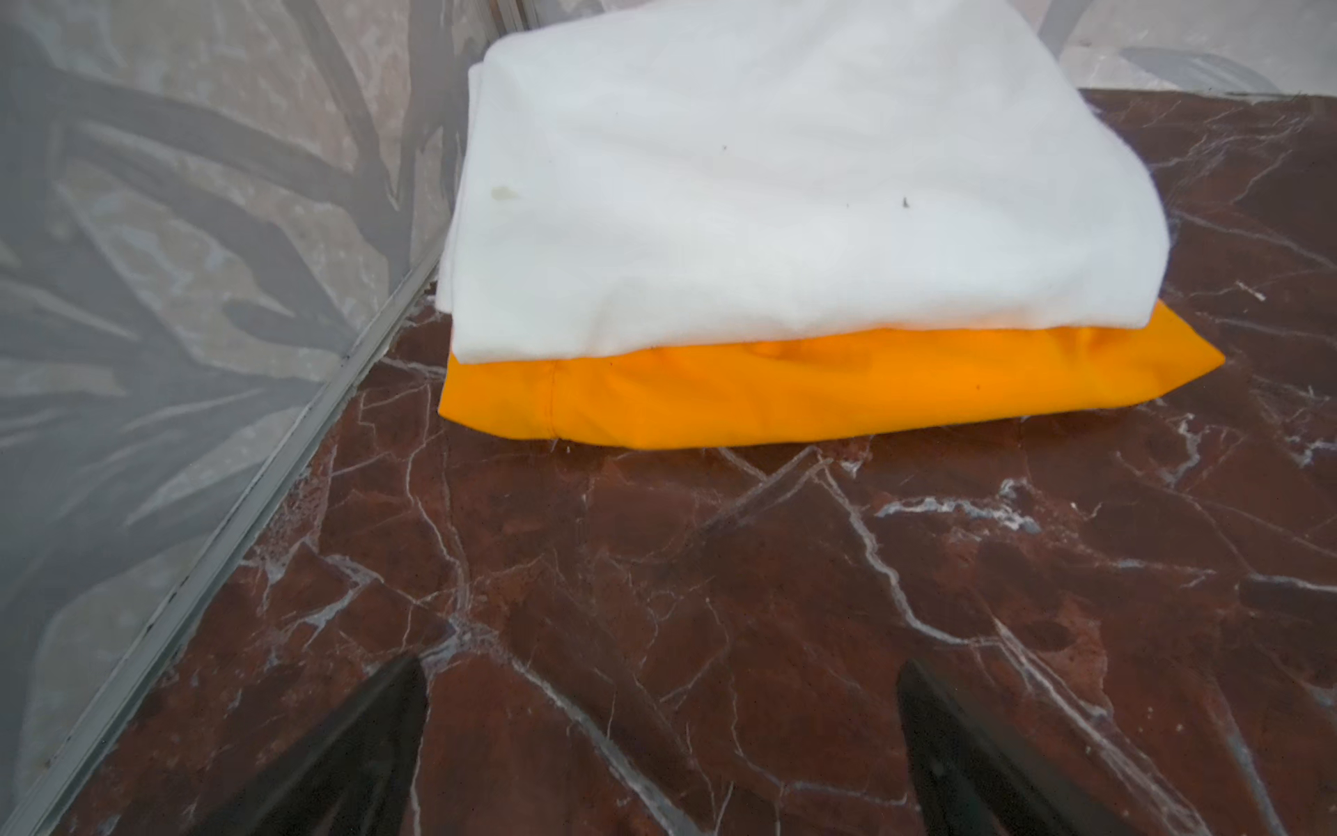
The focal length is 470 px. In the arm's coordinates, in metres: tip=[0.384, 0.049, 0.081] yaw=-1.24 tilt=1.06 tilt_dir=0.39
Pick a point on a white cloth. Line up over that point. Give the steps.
White cloth: pixel (740, 169)
Going straight down, the gripper lands at: (685, 712)
Offset right in the image ≈ 0.032 m
Offset up in the image ≈ 0.163 m
Image right, in the arm's axes = (cos(yaw), sin(yaw)) = (cos(-1.24), sin(-1.24)) = (0.325, -0.946)
Image up, in the arm's axes = (-sin(yaw), cos(yaw)) = (0.946, 0.325)
Move = offset right * image right + offset up * image up = 0.032 * (0.325, -0.946) + 0.163 * (0.946, 0.325) = (0.165, 0.023) m
New position = tip + move = (0.384, 0.049) + (0.165, 0.023) = (0.549, 0.072) m
Distance to move = sqrt(0.165^2 + 0.023^2) = 0.167 m
Lined up before moving (within 0.02 m)? 0.167 >= 0.02, so no
